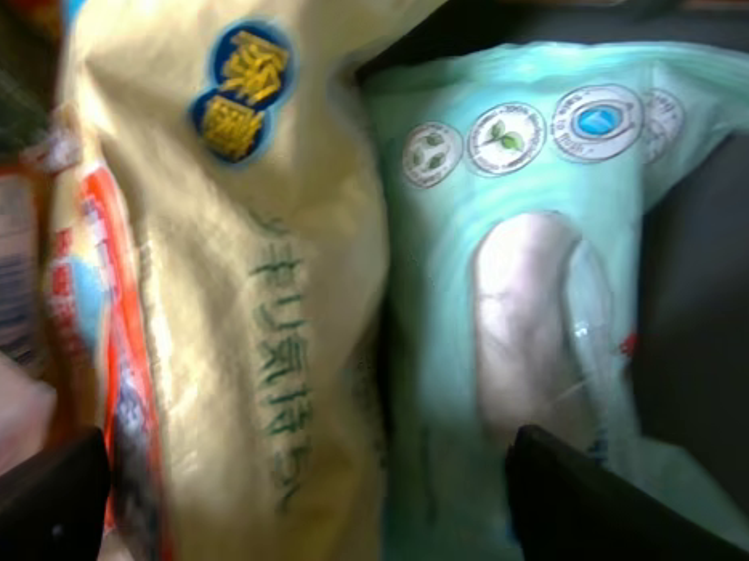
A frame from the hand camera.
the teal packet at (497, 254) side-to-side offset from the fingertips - right: 38mm
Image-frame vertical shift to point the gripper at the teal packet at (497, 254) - up
